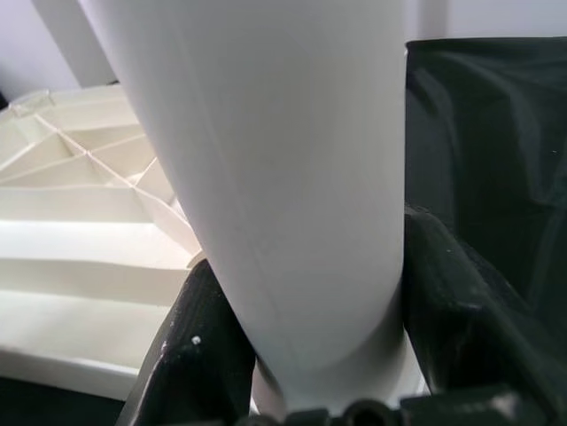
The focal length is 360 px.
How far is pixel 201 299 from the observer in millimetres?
63

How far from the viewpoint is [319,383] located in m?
0.069

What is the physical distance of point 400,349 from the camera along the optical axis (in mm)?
73

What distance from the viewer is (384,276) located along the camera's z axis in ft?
0.201

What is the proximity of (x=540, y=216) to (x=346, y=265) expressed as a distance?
304mm

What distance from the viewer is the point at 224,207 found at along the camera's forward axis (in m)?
0.054

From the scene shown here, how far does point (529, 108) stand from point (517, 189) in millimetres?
113

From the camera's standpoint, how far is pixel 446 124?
0.397m

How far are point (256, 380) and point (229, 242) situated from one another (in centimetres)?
3.7

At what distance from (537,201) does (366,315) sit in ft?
1.040

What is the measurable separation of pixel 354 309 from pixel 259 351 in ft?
0.069

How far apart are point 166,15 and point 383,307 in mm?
58

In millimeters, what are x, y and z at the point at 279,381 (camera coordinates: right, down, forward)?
(-1, 34, 71)

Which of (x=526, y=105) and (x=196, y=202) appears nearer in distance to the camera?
(x=196, y=202)

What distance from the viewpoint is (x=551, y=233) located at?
10.62 inches

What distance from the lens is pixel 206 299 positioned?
0.062 meters

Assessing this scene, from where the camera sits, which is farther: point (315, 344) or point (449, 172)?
point (449, 172)

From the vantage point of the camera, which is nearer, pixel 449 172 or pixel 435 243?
pixel 435 243

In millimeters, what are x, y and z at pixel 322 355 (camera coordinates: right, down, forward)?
(7, 27, 65)

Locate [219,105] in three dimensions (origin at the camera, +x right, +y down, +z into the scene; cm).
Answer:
(-1.0, -1.6, 5.4)

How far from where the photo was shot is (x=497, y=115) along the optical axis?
15.10 inches
